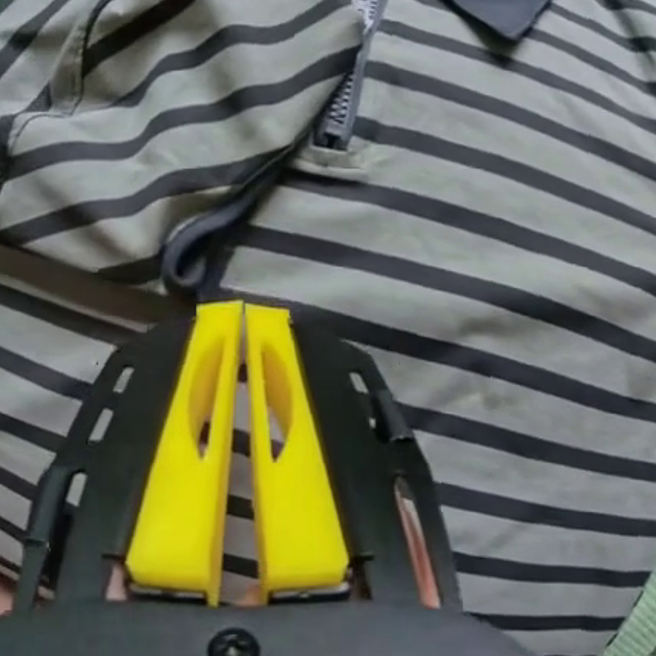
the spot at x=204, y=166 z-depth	7.4 inches
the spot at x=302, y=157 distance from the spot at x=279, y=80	1.6 inches
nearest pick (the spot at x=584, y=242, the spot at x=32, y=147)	the spot at x=32, y=147
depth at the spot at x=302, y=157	7.9 inches
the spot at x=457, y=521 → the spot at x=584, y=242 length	6.2 inches
